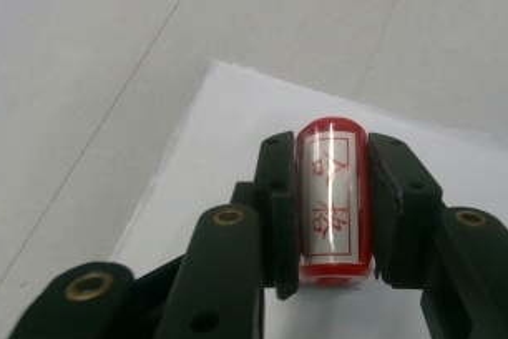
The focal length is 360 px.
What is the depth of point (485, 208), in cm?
13.7
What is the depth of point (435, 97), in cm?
15.2
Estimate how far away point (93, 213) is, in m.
0.14
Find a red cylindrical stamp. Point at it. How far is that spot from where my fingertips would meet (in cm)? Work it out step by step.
Where the fingertips would meet: pixel (321, 183), depth ≈ 10.8 cm
Red cylindrical stamp: pixel (331, 145), depth ≈ 10.1 cm
Ahead = object depth - fingertip depth = 10.1 - 10.8 = -0.7 cm
Right of the fingertips ≈ 0.2 cm
Down from the fingertips ≈ -1.0 cm
Total distance = √(ahead² + right² + down²) = √((-0.7)² + 0.2² + (-1.0)²) = 1.2 cm
